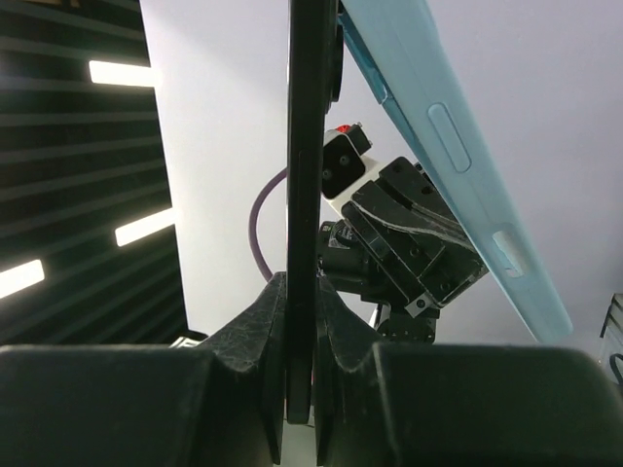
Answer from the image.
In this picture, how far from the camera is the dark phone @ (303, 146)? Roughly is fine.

Roughly 9 cm from the viewpoint.

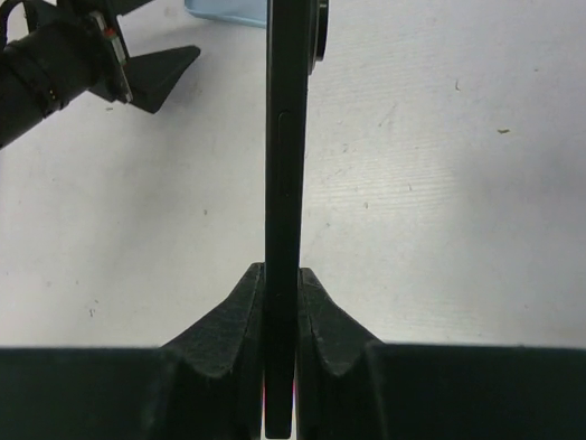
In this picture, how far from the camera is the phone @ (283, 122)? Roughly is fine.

Roughly 9 cm from the viewpoint.

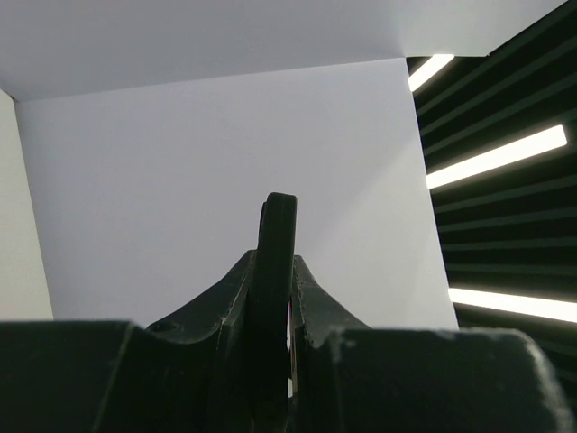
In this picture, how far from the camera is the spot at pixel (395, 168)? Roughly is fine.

Roughly 95 cm from the viewpoint.

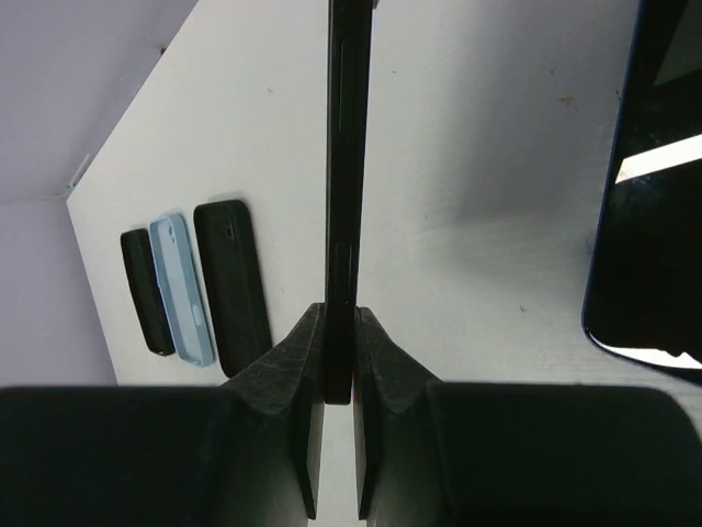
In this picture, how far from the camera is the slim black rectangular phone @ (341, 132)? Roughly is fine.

Roughly 10 cm from the viewpoint.

